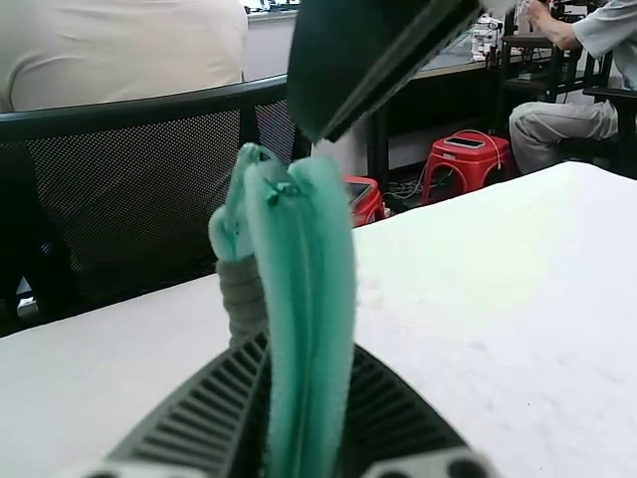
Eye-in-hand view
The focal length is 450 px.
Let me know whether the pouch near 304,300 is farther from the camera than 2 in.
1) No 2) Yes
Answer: 2
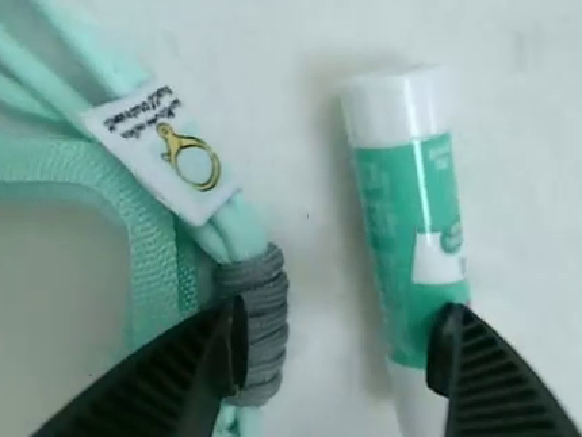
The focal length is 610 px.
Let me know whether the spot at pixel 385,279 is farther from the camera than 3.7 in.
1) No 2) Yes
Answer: 2
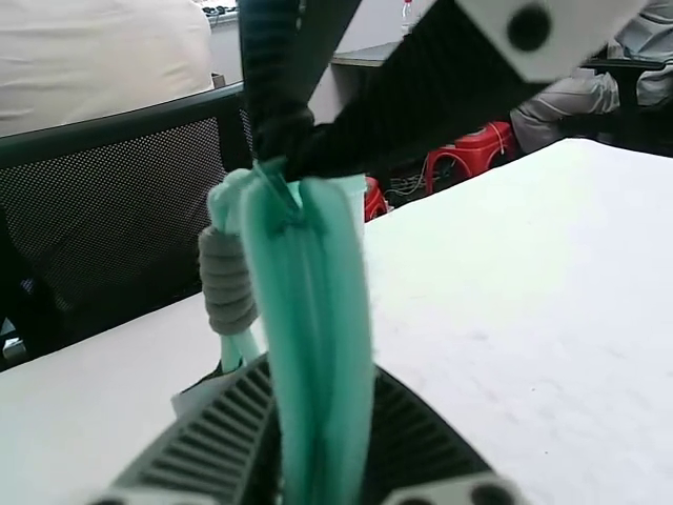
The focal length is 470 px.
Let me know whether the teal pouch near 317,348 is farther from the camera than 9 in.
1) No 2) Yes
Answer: 1
